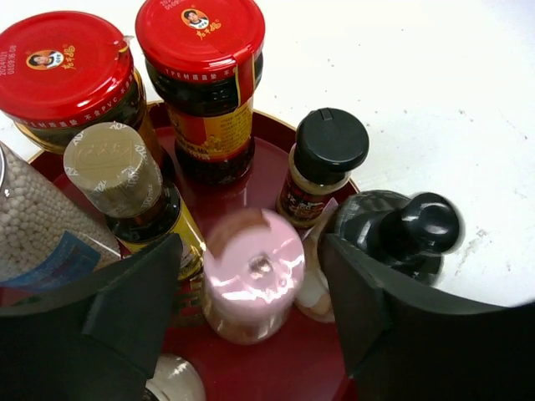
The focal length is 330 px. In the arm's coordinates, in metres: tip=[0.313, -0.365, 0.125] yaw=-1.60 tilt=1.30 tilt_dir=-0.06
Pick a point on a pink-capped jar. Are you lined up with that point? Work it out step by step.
Pink-capped jar: at (255, 254)
Spot straight below the gripper: (251, 241)
Offset right in the picture: about 0.001 m
Offset up in the picture: about -0.006 m
Picture right, in the arm's axes = (cos(yaw), sin(yaw)) = (cos(-1.60), sin(-1.60)) = (-0.029, -1.000)
Picture up, in the arm's axes = (-sin(yaw), cos(yaw)) = (1.000, -0.029)
Move = offset right * picture right + offset up * picture up = 0.001 * (-0.029, -1.000) + (-0.006) * (1.000, -0.029) = (-0.006, -0.001) m
New position = tip + move = (0.313, -0.365) + (-0.006, -0.001) = (0.307, -0.366) m
Distance to move = sqrt((-0.006)^2 + (-0.001)^2) = 0.006 m
Lined up (within 0.02 m)? 0.006 < 0.02, so yes
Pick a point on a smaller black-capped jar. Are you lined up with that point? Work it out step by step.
Smaller black-capped jar: at (331, 146)
Spot straight below the gripper: (251, 241)
Offset right in the picture: about 0.042 m
Offset up in the picture: about 0.054 m
Picture right, in the arm's axes = (cos(yaw), sin(yaw)) = (cos(-1.60), sin(-1.60)) = (-0.029, -1.000)
Picture up, in the arm's axes = (-sin(yaw), cos(yaw)) = (1.000, -0.029)
Move = offset right * picture right + offset up * picture up = 0.042 * (-0.029, -1.000) + 0.054 * (1.000, -0.029) = (0.053, -0.044) m
New position = tip + move = (0.313, -0.365) + (0.053, -0.044) = (0.366, -0.409) m
Distance to move = sqrt(0.053^2 + (-0.044)^2) = 0.069 m
Lined up (within 0.02 m)? 0.069 >= 0.02, so no
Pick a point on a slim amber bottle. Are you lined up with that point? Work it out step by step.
Slim amber bottle: at (109, 162)
Spot straight below the gripper: (251, 241)
Offset right in the picture: about -0.052 m
Offset up in the picture: about 0.014 m
Picture right, in the arm's axes = (cos(yaw), sin(yaw)) = (cos(-1.60), sin(-1.60)) = (-0.029, -1.000)
Picture up, in the arm's axes = (-sin(yaw), cos(yaw)) = (1.000, -0.029)
Move = offset right * picture right + offset up * picture up = -0.052 * (-0.029, -1.000) + 0.014 * (1.000, -0.029) = (0.016, 0.052) m
New position = tip + move = (0.313, -0.365) + (0.016, 0.052) = (0.329, -0.313) m
Distance to move = sqrt(0.016^2 + 0.052^2) = 0.054 m
Lined up (within 0.02 m)? 0.054 >= 0.02, so no
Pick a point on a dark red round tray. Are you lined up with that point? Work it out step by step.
Dark red round tray: at (296, 365)
Spot straight below the gripper: (251, 241)
Offset right in the picture: about 0.041 m
Offset up in the picture: about -0.056 m
Picture right, in the arm's axes = (cos(yaw), sin(yaw)) = (cos(-1.60), sin(-1.60)) = (-0.029, -1.000)
Picture up, in the arm's axes = (-sin(yaw), cos(yaw)) = (1.000, -0.029)
Move = offset right * picture right + offset up * picture up = 0.041 * (-0.029, -1.000) + (-0.056) * (1.000, -0.029) = (-0.057, -0.039) m
New position = tip + move = (0.313, -0.365) + (-0.057, -0.039) = (0.256, -0.404) m
Distance to move = sqrt((-0.057)^2 + (-0.039)^2) = 0.069 m
Lined up (within 0.02 m)? 0.069 >= 0.02, so no
